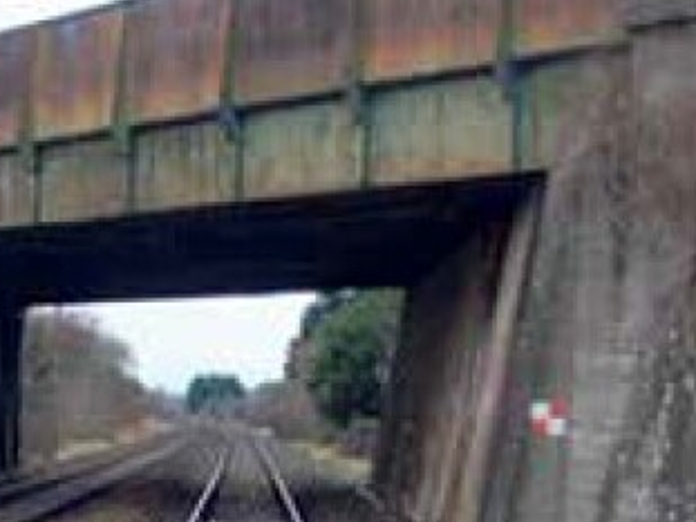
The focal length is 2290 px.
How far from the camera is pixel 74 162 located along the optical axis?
106 ft

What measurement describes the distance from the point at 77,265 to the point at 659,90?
25.1 meters

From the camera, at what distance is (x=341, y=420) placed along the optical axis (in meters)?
71.3

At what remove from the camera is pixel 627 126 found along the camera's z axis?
68.7 ft

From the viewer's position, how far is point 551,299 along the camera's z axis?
72.6ft

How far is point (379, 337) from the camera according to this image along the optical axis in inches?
2607

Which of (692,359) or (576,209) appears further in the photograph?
(576,209)

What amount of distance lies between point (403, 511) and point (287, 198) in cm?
908

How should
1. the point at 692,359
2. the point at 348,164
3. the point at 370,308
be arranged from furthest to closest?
the point at 370,308, the point at 348,164, the point at 692,359

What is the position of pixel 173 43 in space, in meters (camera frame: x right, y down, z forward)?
(-2.26, -2.82, 29.57)

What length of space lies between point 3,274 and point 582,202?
2653 centimetres

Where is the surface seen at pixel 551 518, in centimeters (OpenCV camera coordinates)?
(185, 235, 2114)

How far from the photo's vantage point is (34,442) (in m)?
71.3

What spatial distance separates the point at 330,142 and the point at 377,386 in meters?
41.9

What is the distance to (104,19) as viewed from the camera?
31.4m

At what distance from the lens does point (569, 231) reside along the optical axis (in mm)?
21968

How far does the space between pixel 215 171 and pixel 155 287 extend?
23.2 metres

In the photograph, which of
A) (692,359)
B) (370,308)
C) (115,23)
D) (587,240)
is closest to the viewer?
(692,359)

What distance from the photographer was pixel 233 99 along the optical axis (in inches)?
1108

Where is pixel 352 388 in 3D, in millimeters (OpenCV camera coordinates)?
(126, 3807, 68654)

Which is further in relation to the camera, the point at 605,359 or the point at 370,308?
the point at 370,308

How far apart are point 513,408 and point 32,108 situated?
12429 mm
